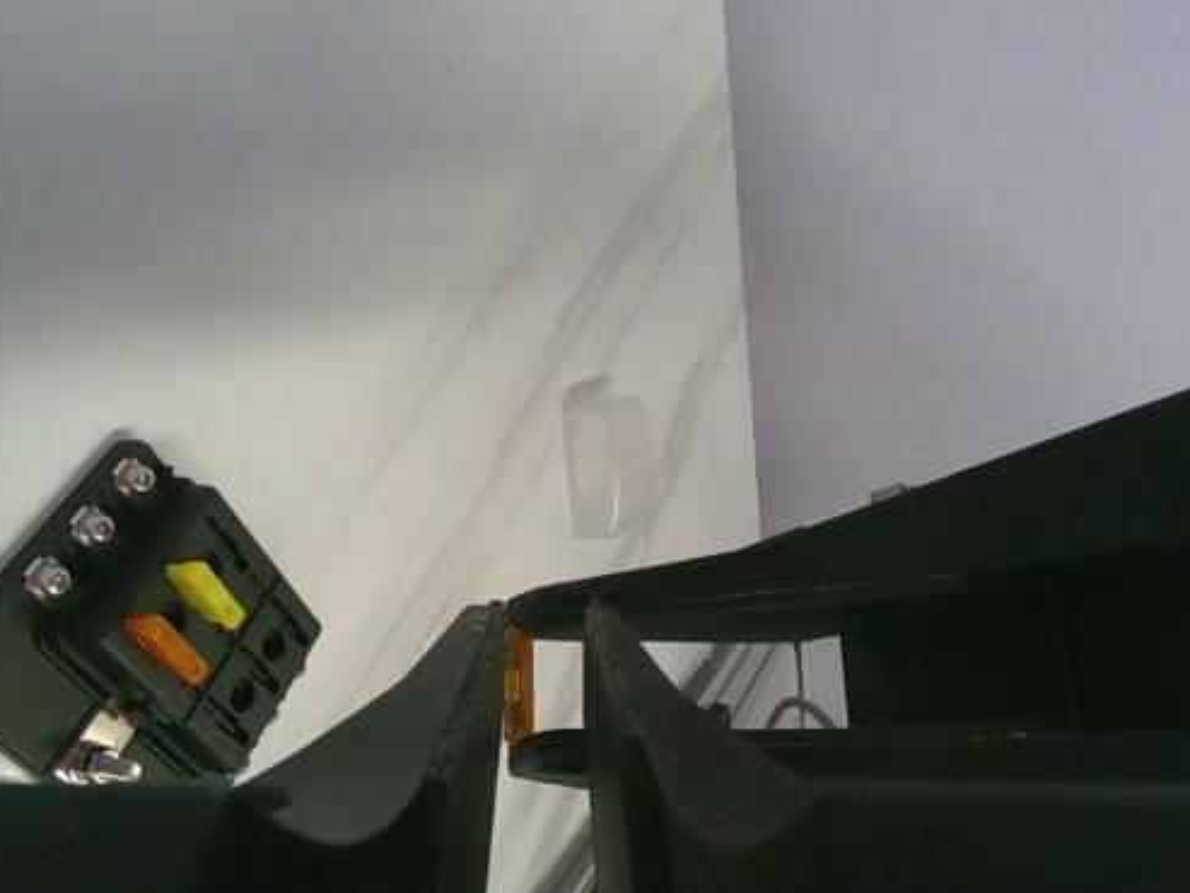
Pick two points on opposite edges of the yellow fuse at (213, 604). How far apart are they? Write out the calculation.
True size ≈ 2.0 cm
Edge pixels: (180, 563), (233, 629)
Size in the image = √((233 − 180)² + (629 − 563)²) = 85 px
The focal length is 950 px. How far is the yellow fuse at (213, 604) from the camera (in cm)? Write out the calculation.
Depth = focal length × true size ÷ size in the image = 950 × 2.0 ÷ 85 = 22.4 cm
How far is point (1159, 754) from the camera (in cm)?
11.9
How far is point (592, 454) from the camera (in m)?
0.438
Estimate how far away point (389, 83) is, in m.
0.306
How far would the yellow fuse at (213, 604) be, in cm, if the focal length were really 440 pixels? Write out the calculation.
Depth = focal length × true size ÷ size in the image = 440 × 2.0 ÷ 85 = 10.4 cm
